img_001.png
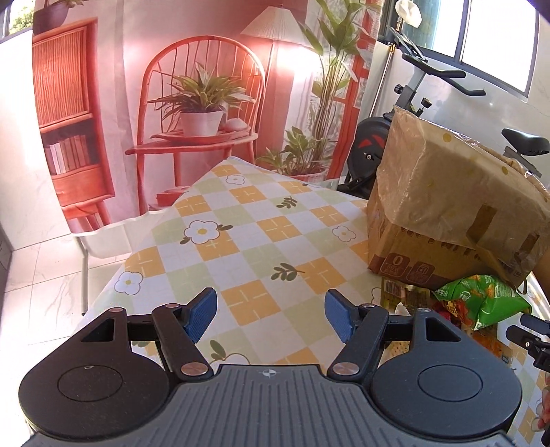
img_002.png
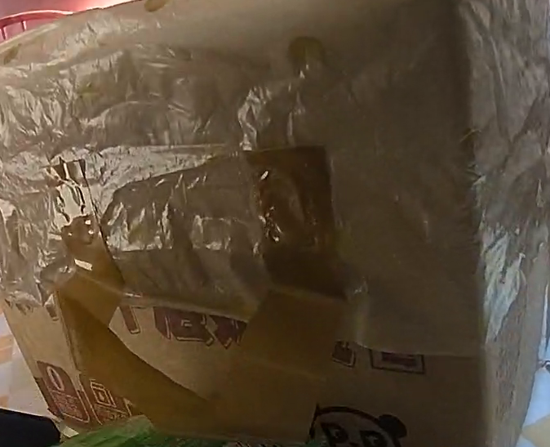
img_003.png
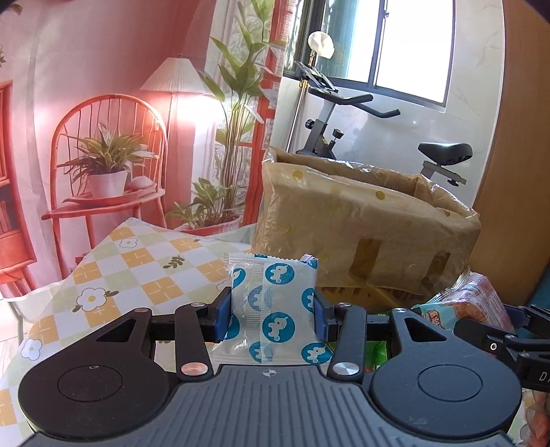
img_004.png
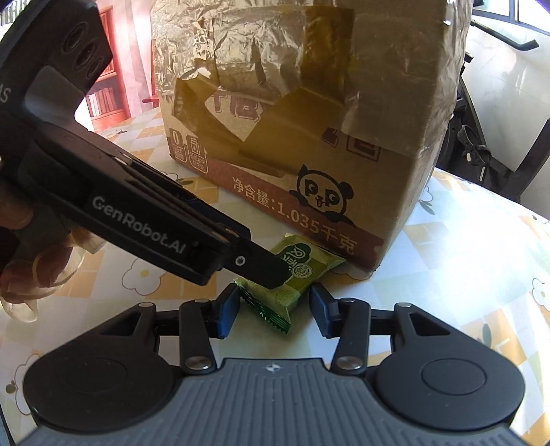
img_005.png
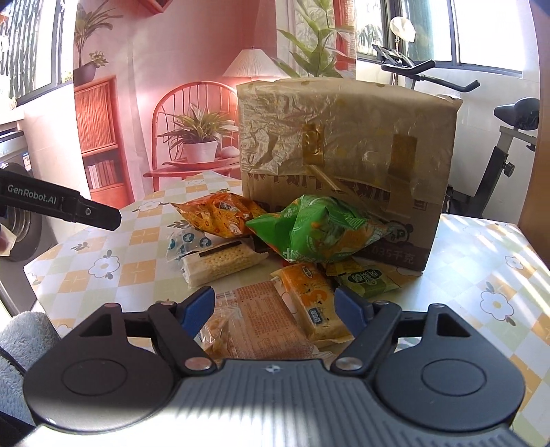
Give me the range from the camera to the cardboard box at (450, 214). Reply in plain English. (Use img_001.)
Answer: Around 26.3 cm.
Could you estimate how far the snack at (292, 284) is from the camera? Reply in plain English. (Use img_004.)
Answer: Close to 15.4 cm.
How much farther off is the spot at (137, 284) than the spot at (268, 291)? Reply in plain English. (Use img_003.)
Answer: About 25.8 cm further away.
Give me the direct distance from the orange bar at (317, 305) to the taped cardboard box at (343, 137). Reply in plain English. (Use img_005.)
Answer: Roughly 19.0 cm in a straight line.
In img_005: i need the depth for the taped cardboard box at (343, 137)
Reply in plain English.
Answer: Depth: 28.0 cm.
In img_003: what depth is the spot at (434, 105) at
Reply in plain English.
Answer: The spot at (434, 105) sits about 102.8 cm away.
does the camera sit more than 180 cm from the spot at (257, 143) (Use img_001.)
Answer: no
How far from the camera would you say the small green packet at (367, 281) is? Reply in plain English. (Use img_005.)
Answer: Somewhere near 26.8 cm.
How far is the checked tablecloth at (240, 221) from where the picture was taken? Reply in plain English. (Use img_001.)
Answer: The depth is 42.4 cm.
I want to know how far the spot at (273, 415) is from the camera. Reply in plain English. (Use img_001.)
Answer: It's roughly 4.2 cm from the lens.
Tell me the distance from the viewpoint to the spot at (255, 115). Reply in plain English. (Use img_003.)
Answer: About 99.3 cm from the camera.
